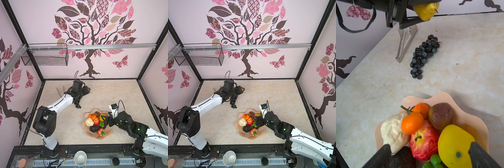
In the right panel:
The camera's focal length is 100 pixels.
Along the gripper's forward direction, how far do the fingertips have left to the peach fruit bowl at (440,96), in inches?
5.8 inches
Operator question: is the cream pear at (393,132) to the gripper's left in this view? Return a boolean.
true
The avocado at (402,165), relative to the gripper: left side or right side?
left
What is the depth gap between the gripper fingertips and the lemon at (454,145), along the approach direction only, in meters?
0.038 meters
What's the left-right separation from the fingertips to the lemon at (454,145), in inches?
right by 1.5 inches
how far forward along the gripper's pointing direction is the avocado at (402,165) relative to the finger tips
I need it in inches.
1.7 inches
